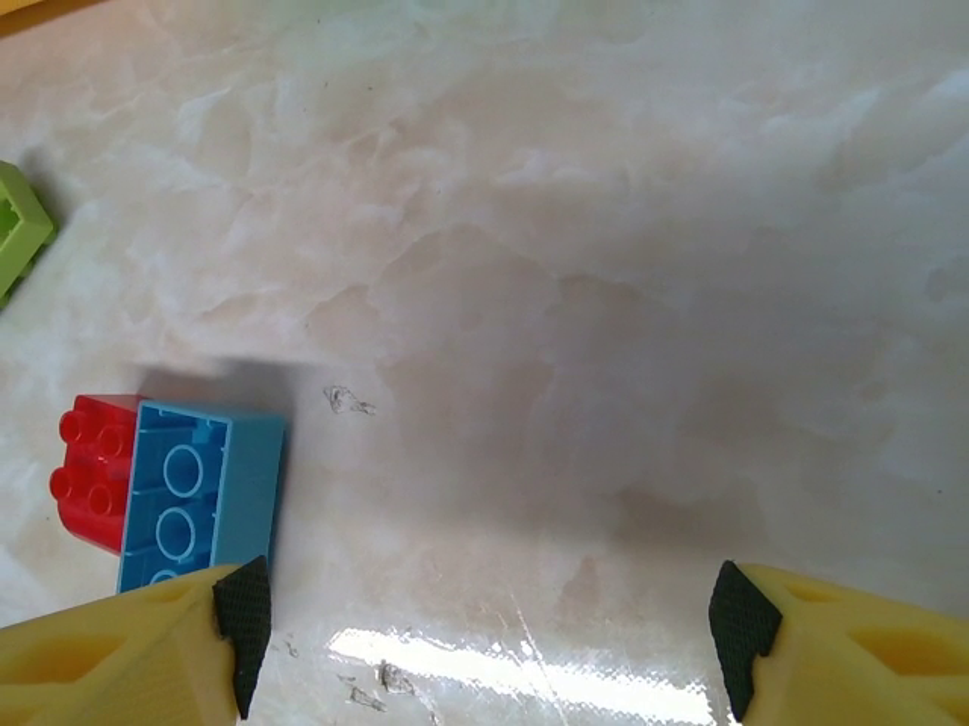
Q1. Which one's closer to my fingers, the green brick at (18, 227) or the red brick at (94, 462)?
a: the red brick
b: the green brick
A1. a

Q2. Say whether the blue brick at (197, 501) is left of the gripper.
a: Yes
b: No
A2. a

Q3. How far must I push the gripper forward so the fingertips line up with the blue brick at (197, 501)?
a: 18.4 cm
b: 33.5 cm
c: 10.0 cm
d: 5.5 cm
A3. d

